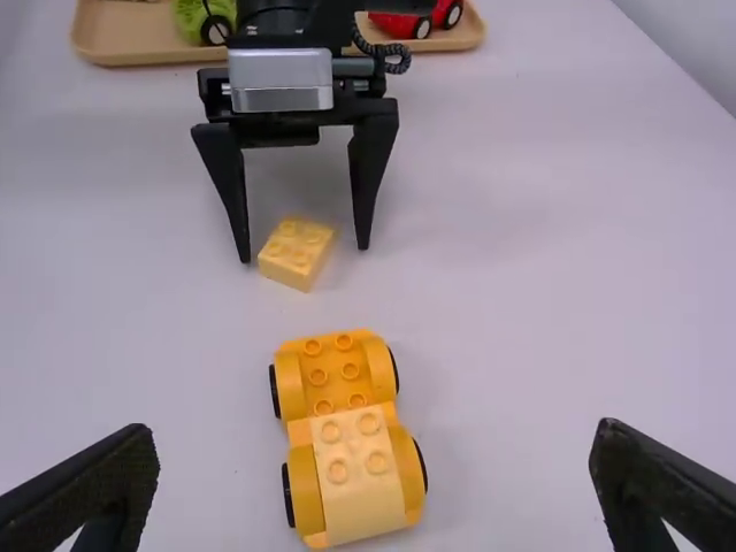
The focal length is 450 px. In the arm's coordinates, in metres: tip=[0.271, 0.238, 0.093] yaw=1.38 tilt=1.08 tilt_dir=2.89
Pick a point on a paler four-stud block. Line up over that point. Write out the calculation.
Paler four-stud block: pixel (358, 500)
Where the gripper would land: (348, 519)
Gap right in the image ≈ 0.004 m
Gap up in the image ≈ 0.006 m
Image right, in the arm's axes = (cos(yaw), sin(yaw)) = (cos(1.38), sin(1.38)) = (0.190, 0.982)
Image up, in the arm's axes = (-sin(yaw), cos(yaw)) = (-0.982, 0.190)
Move = gap right * image right + gap up * image up = 0.004 * (0.190, 0.982) + 0.006 * (-0.982, 0.190) = (-0.005, 0.005) m
Target = tip + move = (0.271, 0.238) + (-0.005, 0.005) = (0.266, 0.243) m
Length of the move = sqrt((-0.005)^2 + 0.005^2) = 0.007 m
Lined up to begin with (within 0.02 m)? 0.007 < 0.02, so yes
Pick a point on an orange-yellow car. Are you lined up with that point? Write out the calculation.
Orange-yellow car: pixel (337, 375)
Where the gripper would land: (348, 519)
Gap right in the image ≈ -0.006 m
Gap up in the image ≈ 0.065 m
Image right, in the arm's axes = (cos(yaw), sin(yaw)) = (cos(1.38), sin(1.38)) = (0.190, 0.982)
Image up, in the arm's axes = (-sin(yaw), cos(yaw)) = (-0.982, 0.190)
Move = gap right * image right + gap up * image up = -0.006 * (0.190, 0.982) + 0.065 * (-0.982, 0.190) = (-0.065, 0.006) m
Target = tip + move = (0.271, 0.238) + (-0.065, 0.006) = (0.206, 0.244) m
Length of the move = sqrt((-0.065)^2 + 0.006^2) = 0.065 m
Lined up (within 0.02 m)? 0.065 >= 0.02, so no
